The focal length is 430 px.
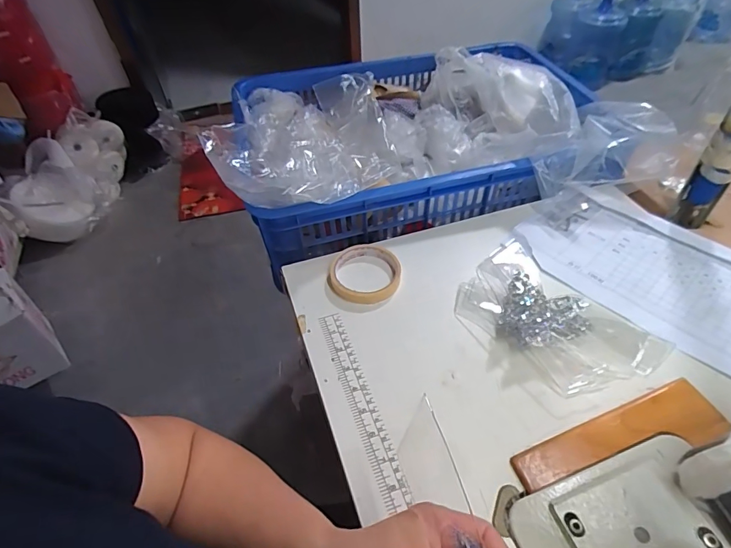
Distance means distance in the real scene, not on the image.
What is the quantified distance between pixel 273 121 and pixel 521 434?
61.0 centimetres

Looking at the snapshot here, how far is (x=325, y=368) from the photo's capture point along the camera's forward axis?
1.520 ft

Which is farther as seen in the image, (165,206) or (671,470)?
(165,206)

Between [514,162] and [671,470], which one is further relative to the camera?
[514,162]

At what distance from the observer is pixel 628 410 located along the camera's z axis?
404 millimetres

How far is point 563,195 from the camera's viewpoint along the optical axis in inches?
24.64

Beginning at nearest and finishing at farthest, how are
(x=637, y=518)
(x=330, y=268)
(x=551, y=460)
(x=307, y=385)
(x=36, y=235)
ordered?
(x=637, y=518), (x=551, y=460), (x=330, y=268), (x=307, y=385), (x=36, y=235)

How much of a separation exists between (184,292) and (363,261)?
46.61 inches

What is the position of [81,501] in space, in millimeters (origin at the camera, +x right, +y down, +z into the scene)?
(-148, 119, 225)

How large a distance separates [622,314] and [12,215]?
1.74 meters

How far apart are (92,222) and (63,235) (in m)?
0.11

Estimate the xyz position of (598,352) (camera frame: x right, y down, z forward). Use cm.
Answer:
(25.3, 8.6, 46.7)

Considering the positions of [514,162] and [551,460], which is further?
[514,162]

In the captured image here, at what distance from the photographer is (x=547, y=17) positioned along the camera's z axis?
2403 mm

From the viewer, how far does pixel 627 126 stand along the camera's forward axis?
61.6cm

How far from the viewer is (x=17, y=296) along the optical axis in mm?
1062

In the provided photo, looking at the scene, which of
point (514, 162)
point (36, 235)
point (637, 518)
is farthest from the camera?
point (36, 235)

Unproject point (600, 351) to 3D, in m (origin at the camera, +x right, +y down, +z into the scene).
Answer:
(0.255, 0.084, 0.467)

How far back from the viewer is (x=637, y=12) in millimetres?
2194

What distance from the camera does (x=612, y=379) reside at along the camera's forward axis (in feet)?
1.48

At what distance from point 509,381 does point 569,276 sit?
182 millimetres

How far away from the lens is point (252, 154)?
20.70 inches

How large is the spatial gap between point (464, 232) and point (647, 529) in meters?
0.38
